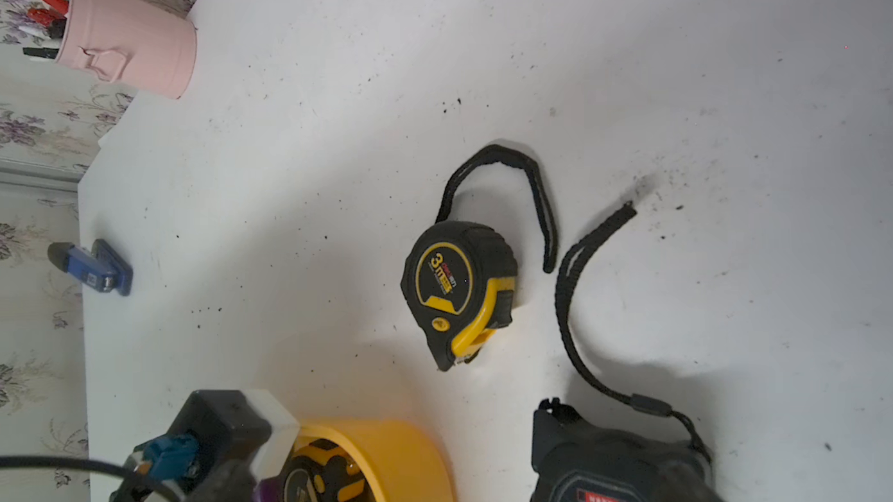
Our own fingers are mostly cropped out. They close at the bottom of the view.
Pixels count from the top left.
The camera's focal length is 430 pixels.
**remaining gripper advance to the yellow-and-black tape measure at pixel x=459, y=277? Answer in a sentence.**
Ignoring sideways offset, the yellow-and-black tape measure at pixel x=459, y=277 is ahead of the fingertips along the tool axis by 0.129 metres.

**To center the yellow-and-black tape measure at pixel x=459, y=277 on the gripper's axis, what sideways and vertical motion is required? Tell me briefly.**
It's 0.006 metres to the right and 0.027 metres down.

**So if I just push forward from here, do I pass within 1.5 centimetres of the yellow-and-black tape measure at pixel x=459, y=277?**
no

